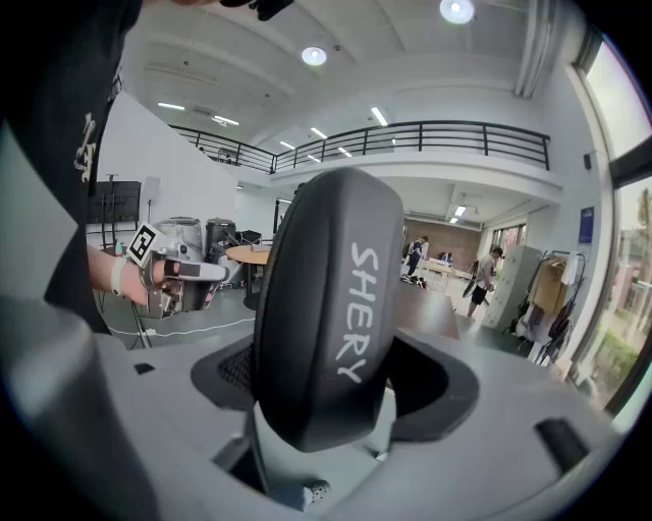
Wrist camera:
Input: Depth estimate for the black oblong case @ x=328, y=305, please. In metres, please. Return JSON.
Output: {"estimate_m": 0.09}
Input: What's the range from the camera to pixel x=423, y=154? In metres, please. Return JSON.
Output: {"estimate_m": 2.20}
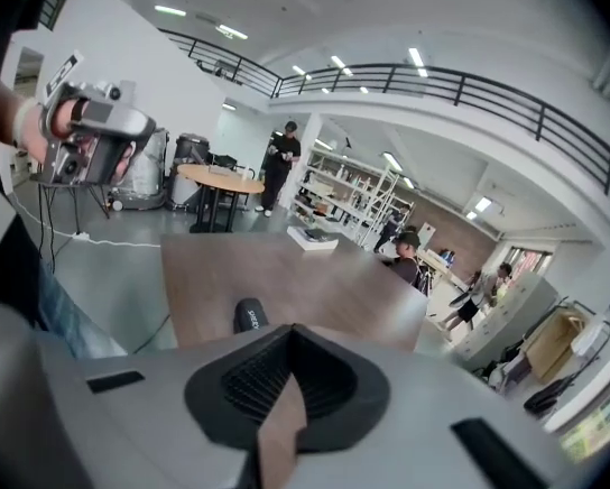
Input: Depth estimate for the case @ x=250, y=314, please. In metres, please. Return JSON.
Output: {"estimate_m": 0.34}
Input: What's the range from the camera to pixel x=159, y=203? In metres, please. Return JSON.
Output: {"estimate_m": 1.94}
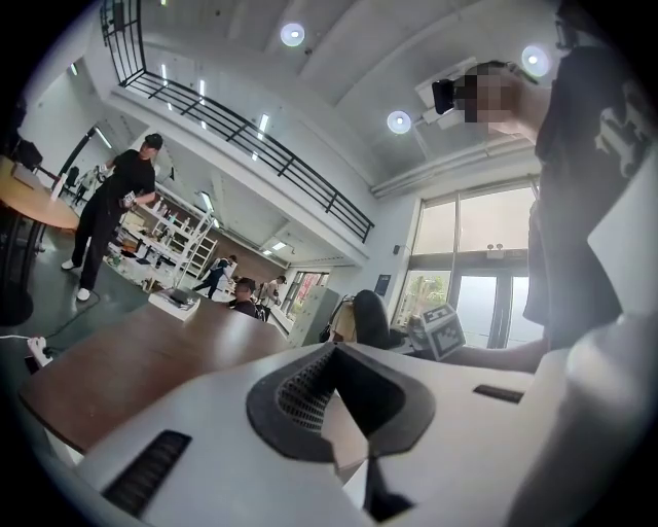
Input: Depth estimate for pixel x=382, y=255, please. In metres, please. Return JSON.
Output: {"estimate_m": 3.40}
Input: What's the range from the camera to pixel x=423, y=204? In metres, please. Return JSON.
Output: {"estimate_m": 3.47}
